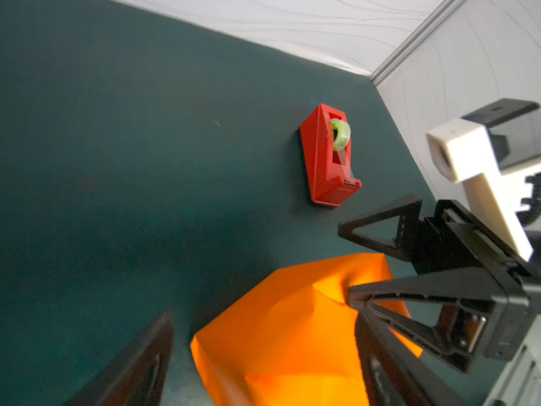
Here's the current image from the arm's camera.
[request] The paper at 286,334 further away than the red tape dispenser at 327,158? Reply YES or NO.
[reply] NO.
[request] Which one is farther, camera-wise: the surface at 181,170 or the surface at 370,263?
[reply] The surface at 181,170.
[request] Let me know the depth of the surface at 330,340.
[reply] 5.6 inches.
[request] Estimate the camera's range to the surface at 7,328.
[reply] 6.7 inches.
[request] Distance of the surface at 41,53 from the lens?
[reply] 10.0 inches.
